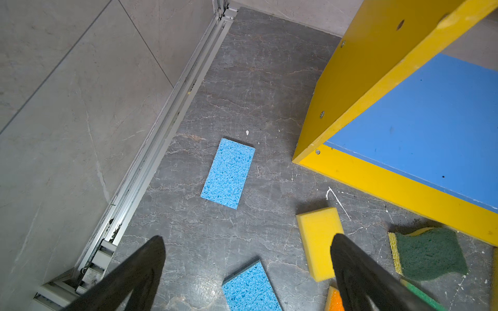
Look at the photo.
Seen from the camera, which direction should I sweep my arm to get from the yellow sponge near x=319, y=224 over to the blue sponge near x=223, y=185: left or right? Left
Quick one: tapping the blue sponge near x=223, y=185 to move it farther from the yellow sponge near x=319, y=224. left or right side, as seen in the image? Right
